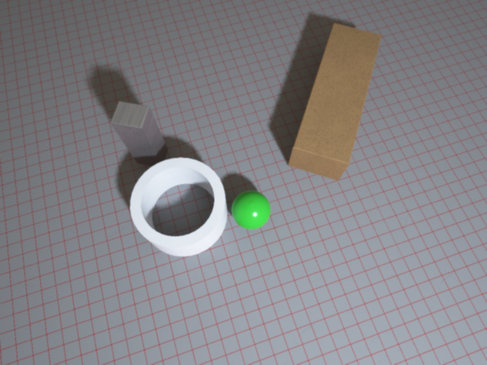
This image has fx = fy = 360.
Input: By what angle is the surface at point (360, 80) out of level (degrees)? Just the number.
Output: 0
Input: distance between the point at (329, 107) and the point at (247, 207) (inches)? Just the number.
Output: 6
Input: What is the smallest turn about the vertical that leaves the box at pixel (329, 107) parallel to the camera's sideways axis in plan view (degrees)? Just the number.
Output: 71
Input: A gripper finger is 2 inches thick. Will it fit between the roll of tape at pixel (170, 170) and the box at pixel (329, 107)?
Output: yes
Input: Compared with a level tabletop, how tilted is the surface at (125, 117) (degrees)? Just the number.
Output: 0
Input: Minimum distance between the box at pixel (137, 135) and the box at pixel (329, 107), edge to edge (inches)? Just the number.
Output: 6
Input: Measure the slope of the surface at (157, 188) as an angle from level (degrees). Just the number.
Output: 90
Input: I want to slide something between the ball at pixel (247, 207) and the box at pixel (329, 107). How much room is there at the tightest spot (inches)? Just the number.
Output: 2
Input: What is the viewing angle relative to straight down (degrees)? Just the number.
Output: 22
